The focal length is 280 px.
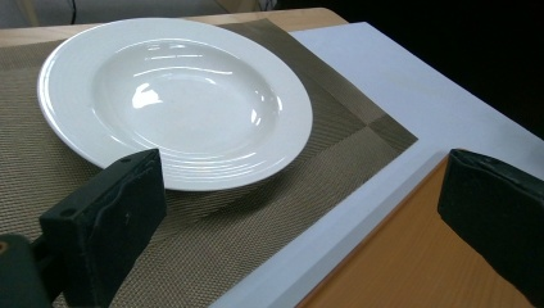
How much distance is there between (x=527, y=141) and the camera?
42.4cm

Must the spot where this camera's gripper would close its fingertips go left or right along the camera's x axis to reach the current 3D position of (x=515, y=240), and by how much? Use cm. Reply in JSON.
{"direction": "right", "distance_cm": 4.9}

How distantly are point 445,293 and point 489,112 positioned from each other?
1.241 feet

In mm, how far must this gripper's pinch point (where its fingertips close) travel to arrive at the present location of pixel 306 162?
156

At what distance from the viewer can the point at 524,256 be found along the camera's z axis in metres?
0.065

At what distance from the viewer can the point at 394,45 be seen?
1.772 feet

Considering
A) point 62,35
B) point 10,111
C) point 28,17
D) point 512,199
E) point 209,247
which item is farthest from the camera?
point 28,17

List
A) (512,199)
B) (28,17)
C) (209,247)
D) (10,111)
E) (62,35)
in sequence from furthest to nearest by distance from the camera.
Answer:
(28,17) → (62,35) → (10,111) → (209,247) → (512,199)

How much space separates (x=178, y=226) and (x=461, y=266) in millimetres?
233

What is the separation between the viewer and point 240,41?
0.305 meters

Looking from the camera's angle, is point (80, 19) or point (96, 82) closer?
point (96, 82)

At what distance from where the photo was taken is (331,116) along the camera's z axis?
32.8 cm

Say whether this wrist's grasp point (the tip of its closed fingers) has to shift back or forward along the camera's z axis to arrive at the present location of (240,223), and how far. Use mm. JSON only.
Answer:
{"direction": "forward", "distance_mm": 94}

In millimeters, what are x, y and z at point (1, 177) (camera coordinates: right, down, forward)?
(-174, 15, 178)

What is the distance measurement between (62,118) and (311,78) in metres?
0.278

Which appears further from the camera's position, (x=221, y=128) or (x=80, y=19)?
(x=80, y=19)

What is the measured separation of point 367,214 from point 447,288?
0.079m

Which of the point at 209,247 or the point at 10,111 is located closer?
the point at 209,247

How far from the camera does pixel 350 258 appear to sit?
0.208 metres

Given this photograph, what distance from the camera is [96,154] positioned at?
168 mm

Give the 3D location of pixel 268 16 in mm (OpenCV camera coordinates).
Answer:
(-6, -251, 503)

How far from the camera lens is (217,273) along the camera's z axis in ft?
0.584

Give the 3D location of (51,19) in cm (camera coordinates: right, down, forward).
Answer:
(-111.3, -68.0, 139.8)

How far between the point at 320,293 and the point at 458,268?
0.438 feet

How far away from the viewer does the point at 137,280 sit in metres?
0.163

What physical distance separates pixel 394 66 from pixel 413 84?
1.90 inches

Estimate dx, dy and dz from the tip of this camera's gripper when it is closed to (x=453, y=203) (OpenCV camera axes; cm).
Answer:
(4.4, 1.3, -2.9)
